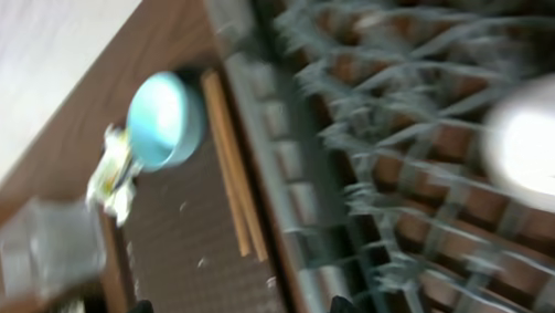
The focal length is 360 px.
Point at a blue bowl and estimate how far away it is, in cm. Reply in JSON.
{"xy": [166, 112], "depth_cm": 50.1}
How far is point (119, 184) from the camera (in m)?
0.544
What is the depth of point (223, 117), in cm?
43.8
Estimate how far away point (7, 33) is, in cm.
56.3
